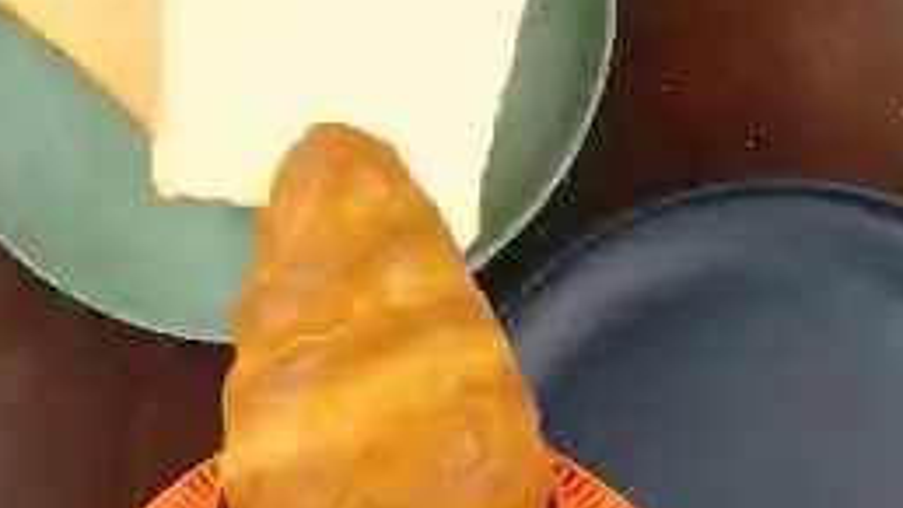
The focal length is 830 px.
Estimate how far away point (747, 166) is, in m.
0.311
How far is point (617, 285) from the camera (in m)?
0.296
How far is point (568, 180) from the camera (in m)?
0.311
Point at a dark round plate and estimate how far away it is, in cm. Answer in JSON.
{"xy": [799, 369], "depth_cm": 30.1}
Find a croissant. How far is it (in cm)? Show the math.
Pixel: (379, 422)
Edges: (225, 453), (547, 460)
Span in pixels = sqrt((547 - 225)^2 + (460 - 453)^2) = 322 px
Physical span: about 6.1 cm
Depth = focal length * physical span / span in pixels = 830 * 6.1 / 322 = 15.7 cm
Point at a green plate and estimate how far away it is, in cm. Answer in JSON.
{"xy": [40, 152], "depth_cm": 30.8}
